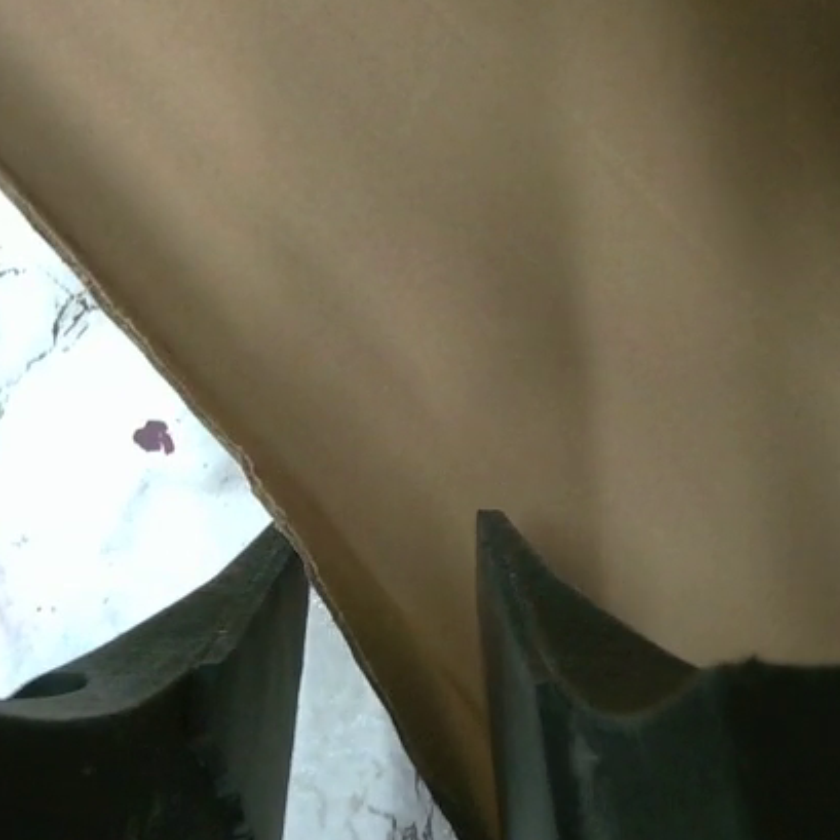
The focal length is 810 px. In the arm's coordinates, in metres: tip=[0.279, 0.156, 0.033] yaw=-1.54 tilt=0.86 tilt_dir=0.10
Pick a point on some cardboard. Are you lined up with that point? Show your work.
Cardboard: pixel (656, 243)
Spot straight below the gripper: (412, 517)
Offset right in the picture ≈ 0.050 m
Offset up in the picture ≈ 0.053 m
Picture right, in the arm's axes = (cos(yaw), sin(yaw)) = (cos(-1.54), sin(-1.54)) = (0.031, -1.000)
Picture up, in the arm's axes = (-sin(yaw), cos(yaw)) = (1.000, 0.031)
Move = offset right * picture right + offset up * picture up = 0.050 * (0.031, -1.000) + 0.053 * (1.000, 0.031) = (0.055, -0.048) m
New position = tip + move = (0.279, 0.156) + (0.055, -0.048) = (0.334, 0.108) m
Length of the move = sqrt(0.055^2 + (-0.048)^2) = 0.073 m
Lined up (within 0.02 m)? 0.073 >= 0.02, so no
